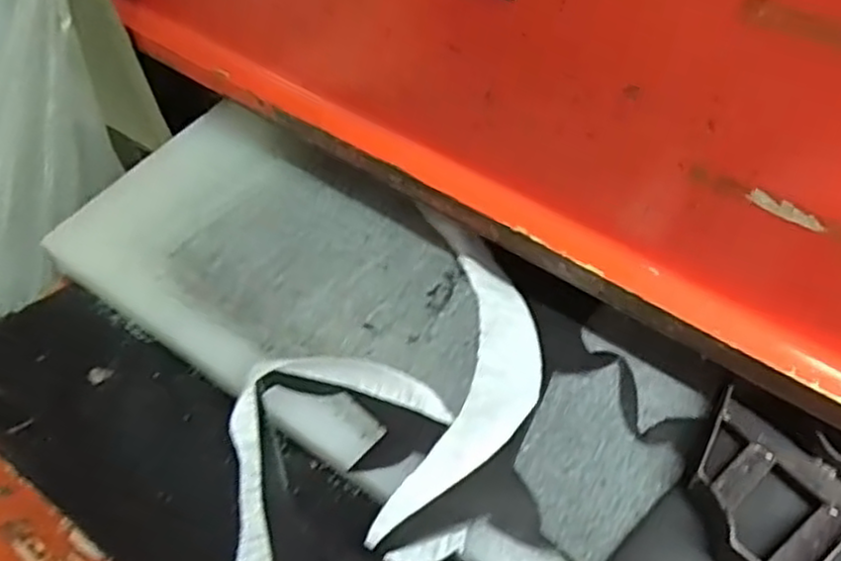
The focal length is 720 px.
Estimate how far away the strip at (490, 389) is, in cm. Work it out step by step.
Opposite edges: (426, 207), (372, 549)
Physical span ≈ 24.2 cm
Span in the image = √((426 − 372)² + (549 − 207)²) = 346 px
Depth = focal length × physical span ÷ span in the image = 720 × 24.2 ÷ 346 = 50.4 cm
